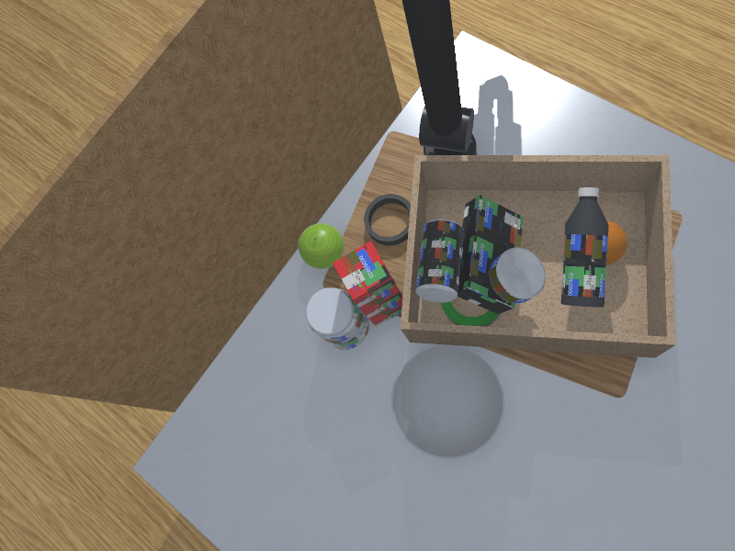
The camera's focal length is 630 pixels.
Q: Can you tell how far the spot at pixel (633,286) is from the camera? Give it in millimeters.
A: About 1044 millimetres.
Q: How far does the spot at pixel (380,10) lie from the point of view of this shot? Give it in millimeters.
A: About 2442 millimetres.
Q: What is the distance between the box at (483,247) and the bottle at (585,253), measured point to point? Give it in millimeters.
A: About 157 millimetres.
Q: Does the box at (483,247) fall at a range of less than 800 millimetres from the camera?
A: No.
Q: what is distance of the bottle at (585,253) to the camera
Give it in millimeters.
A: About 950 millimetres.
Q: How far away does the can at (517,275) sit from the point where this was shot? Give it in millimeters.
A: About 975 millimetres.
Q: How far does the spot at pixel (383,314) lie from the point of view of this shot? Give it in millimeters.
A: About 1065 millimetres.
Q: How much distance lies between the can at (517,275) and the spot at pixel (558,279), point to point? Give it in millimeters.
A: About 134 millimetres.
